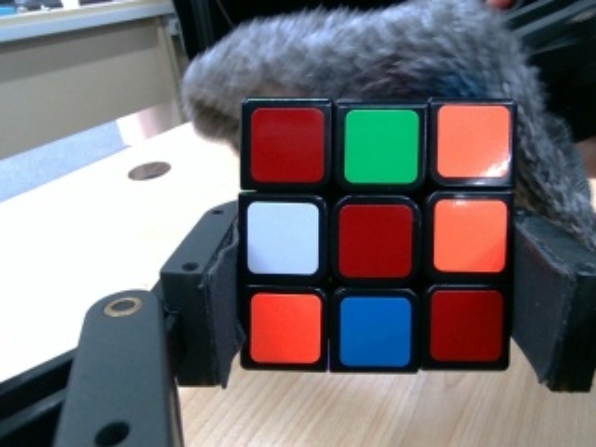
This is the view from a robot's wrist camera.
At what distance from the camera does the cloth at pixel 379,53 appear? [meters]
Estimated at 0.119 m.

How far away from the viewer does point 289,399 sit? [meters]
It's 0.220 m away.

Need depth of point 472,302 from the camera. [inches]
Roughly 3.4 in from the viewpoint.

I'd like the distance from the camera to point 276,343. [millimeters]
Estimated at 93 mm.

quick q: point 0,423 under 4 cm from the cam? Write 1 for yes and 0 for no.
0

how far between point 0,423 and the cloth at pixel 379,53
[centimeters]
12.1 cm or so.

